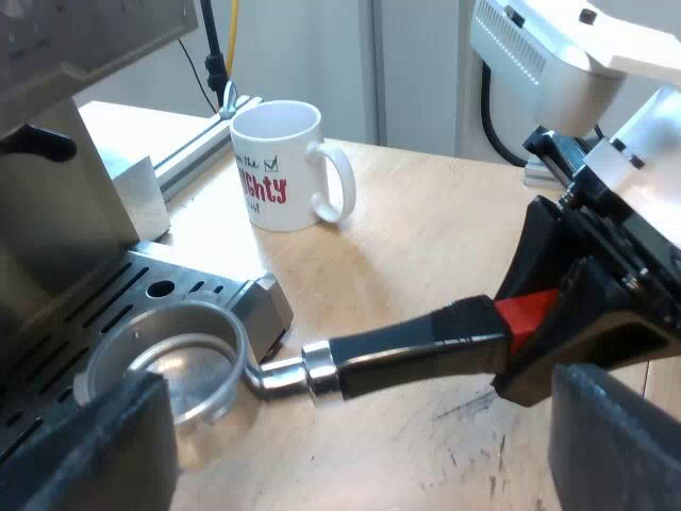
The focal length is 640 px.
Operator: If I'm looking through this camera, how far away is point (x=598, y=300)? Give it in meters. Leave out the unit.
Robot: 0.226
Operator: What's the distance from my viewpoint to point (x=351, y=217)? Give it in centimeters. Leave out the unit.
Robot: 60.5
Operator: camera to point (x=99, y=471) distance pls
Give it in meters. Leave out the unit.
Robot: 0.086
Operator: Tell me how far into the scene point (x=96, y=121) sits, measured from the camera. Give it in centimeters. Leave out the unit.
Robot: 81.5
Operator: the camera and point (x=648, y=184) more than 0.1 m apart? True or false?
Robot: True
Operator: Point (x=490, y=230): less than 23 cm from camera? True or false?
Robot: False
